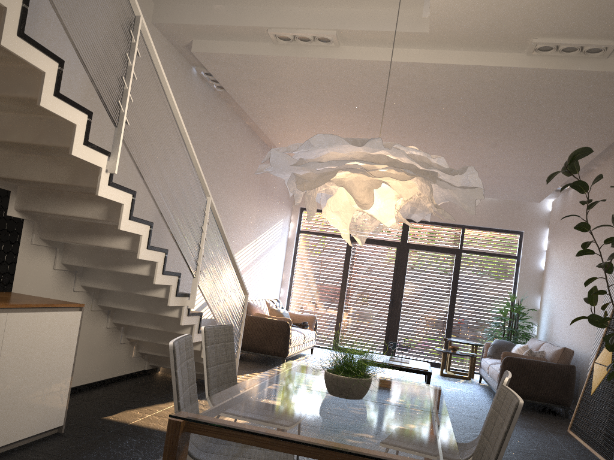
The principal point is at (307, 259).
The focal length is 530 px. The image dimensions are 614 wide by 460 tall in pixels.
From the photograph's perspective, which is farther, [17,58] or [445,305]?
[445,305]

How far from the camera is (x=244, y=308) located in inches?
238

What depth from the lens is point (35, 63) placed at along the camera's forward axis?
8.48 ft

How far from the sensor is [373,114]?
6460mm

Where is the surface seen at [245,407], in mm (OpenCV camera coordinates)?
(-243, 586, 2095)

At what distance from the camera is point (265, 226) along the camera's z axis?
9.66 meters

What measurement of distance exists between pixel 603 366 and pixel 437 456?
489 cm

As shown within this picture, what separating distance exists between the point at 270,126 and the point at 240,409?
6.07m

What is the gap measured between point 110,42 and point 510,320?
825 cm

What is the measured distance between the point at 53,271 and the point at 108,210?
105 centimetres

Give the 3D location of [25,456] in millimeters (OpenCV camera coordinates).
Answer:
(-1660, 1163, 3131)

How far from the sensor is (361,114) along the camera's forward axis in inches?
257

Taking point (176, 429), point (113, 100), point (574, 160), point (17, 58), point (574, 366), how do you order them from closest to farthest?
1. point (176, 429)
2. point (17, 58)
3. point (113, 100)
4. point (574, 160)
5. point (574, 366)

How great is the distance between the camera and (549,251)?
10.0 meters

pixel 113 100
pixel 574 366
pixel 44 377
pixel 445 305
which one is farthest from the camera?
pixel 445 305

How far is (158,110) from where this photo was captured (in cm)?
366

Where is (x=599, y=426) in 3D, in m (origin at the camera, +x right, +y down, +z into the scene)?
(2.95, 1.69, 5.35)

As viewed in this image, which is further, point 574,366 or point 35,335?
point 574,366

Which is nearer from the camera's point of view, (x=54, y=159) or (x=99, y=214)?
(x=54, y=159)

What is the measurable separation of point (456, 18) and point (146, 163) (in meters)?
2.74

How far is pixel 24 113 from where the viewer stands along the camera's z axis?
3056mm

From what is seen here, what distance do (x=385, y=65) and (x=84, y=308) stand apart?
3568 millimetres

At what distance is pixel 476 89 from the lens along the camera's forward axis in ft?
17.4
